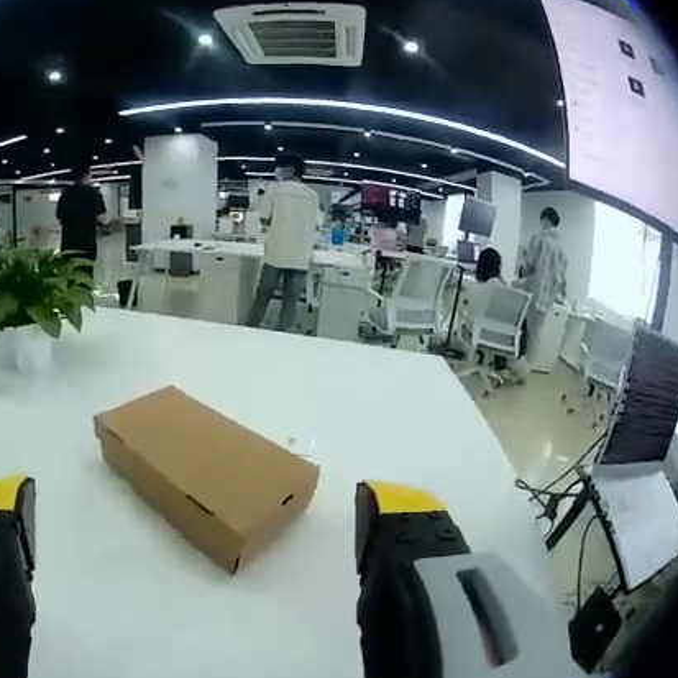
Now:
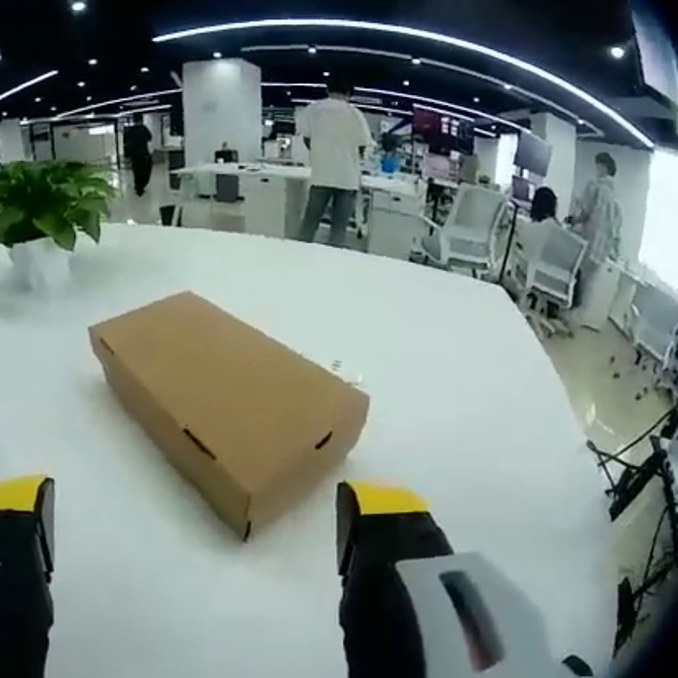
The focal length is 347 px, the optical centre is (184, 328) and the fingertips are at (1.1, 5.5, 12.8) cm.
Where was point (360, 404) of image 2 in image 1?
[312, 472]
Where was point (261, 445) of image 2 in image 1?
[245, 502]
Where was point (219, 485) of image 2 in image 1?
[211, 536]
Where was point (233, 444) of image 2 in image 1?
[225, 502]
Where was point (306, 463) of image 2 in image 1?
[276, 515]
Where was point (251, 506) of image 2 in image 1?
[241, 545]
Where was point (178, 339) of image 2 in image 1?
[170, 428]
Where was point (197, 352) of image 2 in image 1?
[187, 438]
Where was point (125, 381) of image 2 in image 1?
[130, 462]
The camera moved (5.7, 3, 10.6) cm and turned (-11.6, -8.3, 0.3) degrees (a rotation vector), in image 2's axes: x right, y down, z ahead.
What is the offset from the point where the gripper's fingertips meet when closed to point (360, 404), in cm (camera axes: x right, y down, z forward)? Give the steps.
Same point in image 1: (312, 472)
Lens distortion: too large to triangulate
Depth by eye ≈ 27.7 cm
Right of the camera ≈ 15.7 cm
Down from the camera ≈ 6.8 cm
Offset = (right, down, depth) − fingertips = (15.7, 6.8, 27.7) − (1.1, 5.5, 12.8) = (14.6, 1.3, 14.9) cm
Would the fingertips close on that exact spot? no
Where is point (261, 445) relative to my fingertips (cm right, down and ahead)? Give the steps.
Same point in image 1: (245, 502)
Lens distortion: too large to triangulate
Depth by eye ≈ 24.9 cm
Right of the camera ≈ 5.9 cm
Down from the camera ≈ 8.9 cm
Offset = (right, down, depth) − fingertips = (5.9, 8.9, 24.9) − (1.1, 5.5, 12.8) = (4.8, 3.4, 12.1) cm
Would the fingertips close on that exact spot? no
